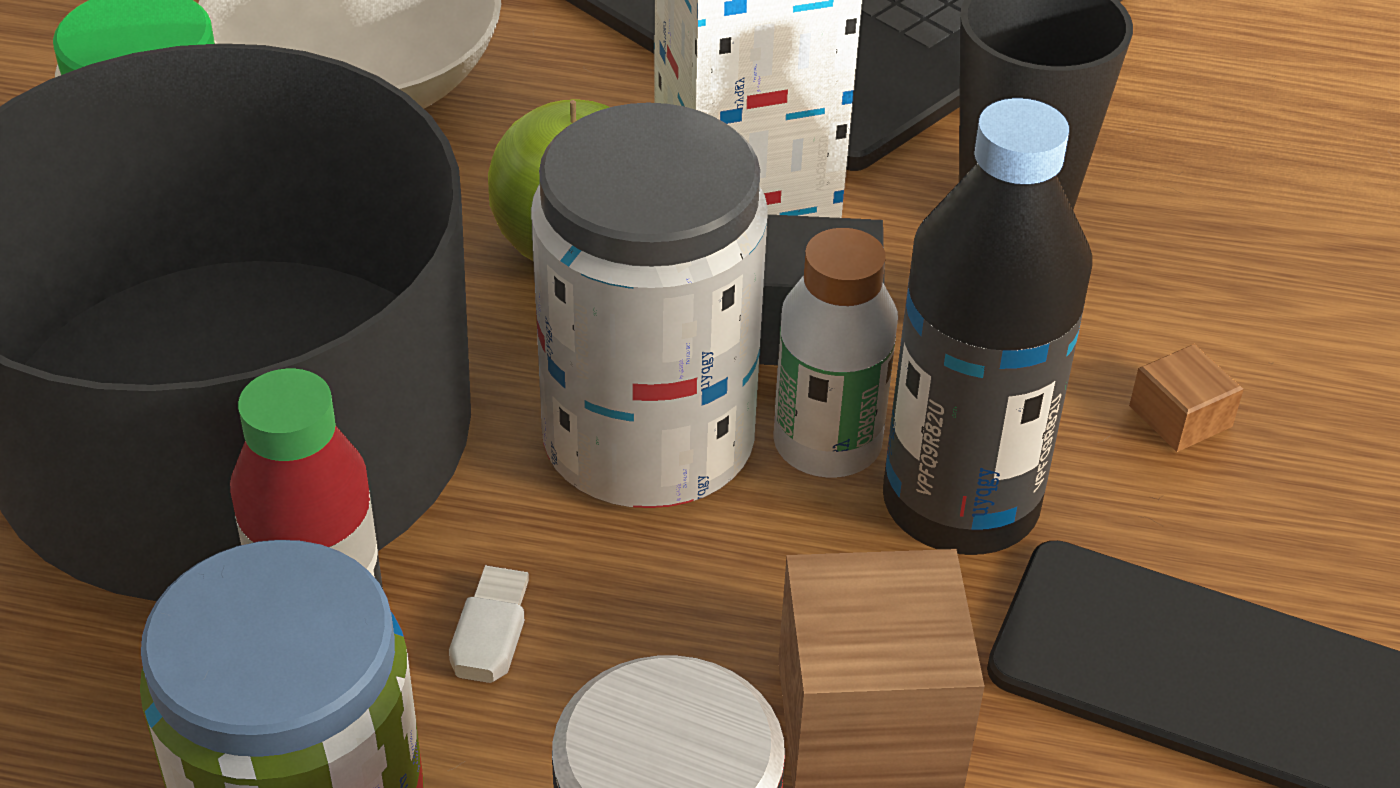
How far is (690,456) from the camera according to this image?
30.42 inches

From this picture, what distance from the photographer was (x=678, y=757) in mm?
566

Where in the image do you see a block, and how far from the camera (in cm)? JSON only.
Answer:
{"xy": [1185, 397], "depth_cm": 81.3}

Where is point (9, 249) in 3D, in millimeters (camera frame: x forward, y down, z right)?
(811, -58, -277)

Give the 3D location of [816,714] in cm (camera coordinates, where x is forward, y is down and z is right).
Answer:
(66.9, 10.6, 3.9)

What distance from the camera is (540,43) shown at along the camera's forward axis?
1018 mm

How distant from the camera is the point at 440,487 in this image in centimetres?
79.7

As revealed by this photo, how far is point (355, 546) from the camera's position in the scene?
27.24 inches

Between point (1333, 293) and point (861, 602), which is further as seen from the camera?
point (1333, 293)

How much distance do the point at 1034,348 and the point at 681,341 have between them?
126 millimetres

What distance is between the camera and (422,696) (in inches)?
28.71

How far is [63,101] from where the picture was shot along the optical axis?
80.2cm

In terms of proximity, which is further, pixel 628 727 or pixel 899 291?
pixel 899 291

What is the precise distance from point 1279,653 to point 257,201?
18.02 inches

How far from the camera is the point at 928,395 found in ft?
2.413

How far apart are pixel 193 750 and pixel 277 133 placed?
315 mm

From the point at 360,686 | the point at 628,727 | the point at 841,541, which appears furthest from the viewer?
the point at 841,541

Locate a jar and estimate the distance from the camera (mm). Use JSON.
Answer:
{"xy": [649, 302], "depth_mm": 712}

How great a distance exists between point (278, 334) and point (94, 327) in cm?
7.8
